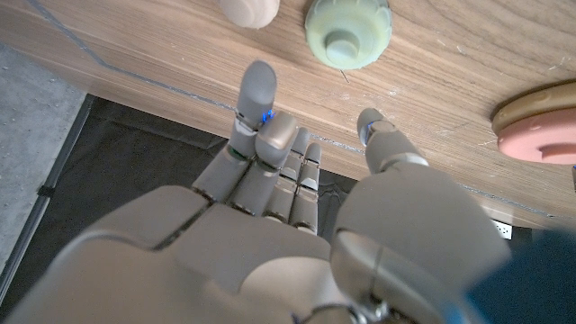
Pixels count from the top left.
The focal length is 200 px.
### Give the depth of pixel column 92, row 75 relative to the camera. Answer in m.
I'd estimate 0.412 meters.

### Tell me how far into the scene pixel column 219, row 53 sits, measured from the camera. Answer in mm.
About 237 millimeters.

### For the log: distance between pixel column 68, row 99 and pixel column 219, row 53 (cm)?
approx 58.5 centimeters

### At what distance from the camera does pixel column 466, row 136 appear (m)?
0.260 meters.

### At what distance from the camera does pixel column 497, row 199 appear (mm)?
About 472 millimeters from the camera.

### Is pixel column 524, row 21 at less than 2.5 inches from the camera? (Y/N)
N

